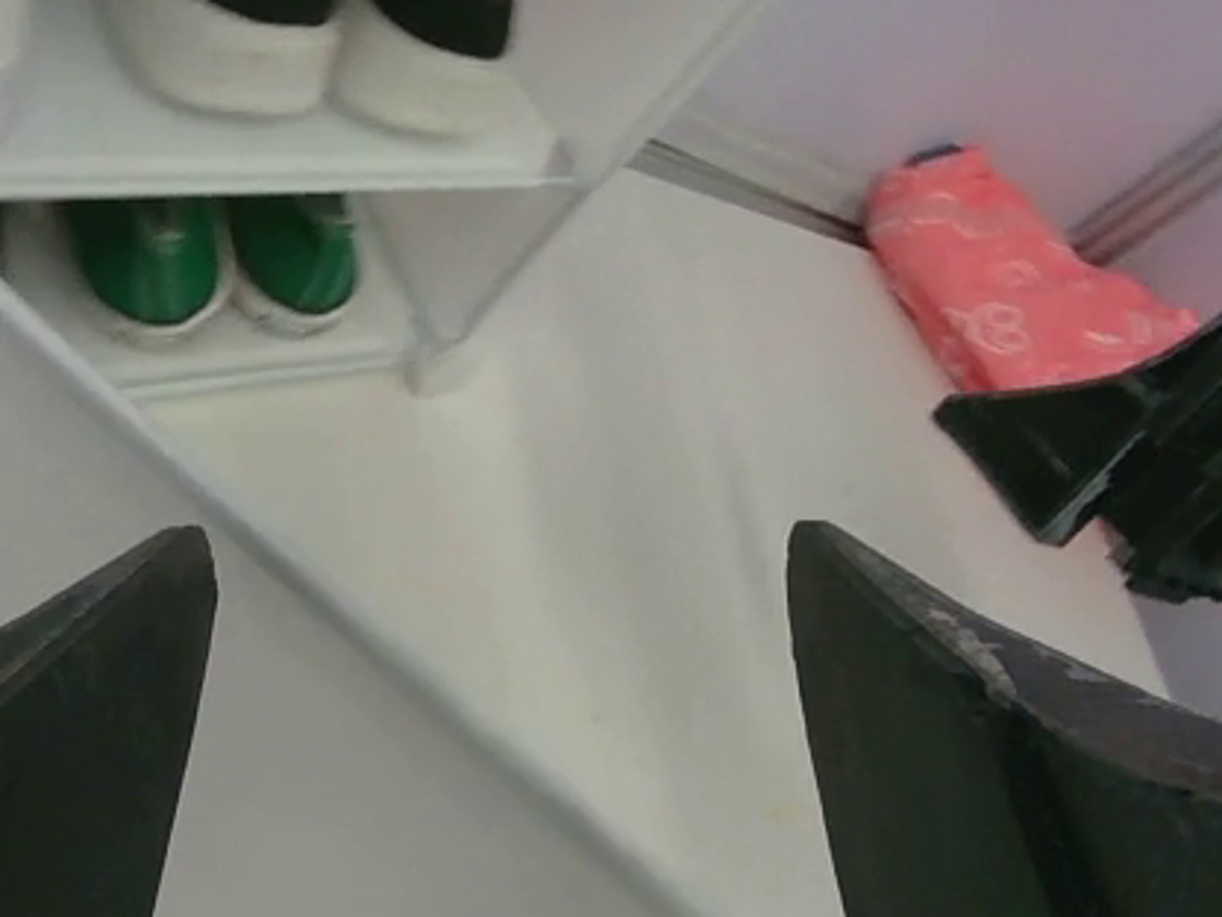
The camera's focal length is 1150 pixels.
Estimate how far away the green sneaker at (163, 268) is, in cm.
47.7
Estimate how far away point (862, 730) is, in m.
0.12
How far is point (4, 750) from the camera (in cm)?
8.7
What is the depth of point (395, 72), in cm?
43.2
